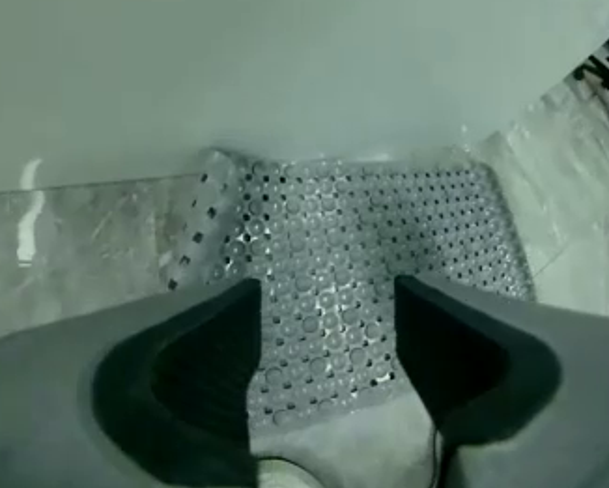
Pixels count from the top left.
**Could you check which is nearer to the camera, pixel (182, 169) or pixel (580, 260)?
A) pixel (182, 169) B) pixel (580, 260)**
A

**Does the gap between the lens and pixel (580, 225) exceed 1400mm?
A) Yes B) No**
B

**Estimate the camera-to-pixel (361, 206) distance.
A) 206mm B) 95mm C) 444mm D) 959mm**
C

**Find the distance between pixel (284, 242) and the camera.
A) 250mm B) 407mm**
B

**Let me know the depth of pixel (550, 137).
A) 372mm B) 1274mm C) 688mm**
C

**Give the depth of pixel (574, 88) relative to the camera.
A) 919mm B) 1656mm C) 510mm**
A

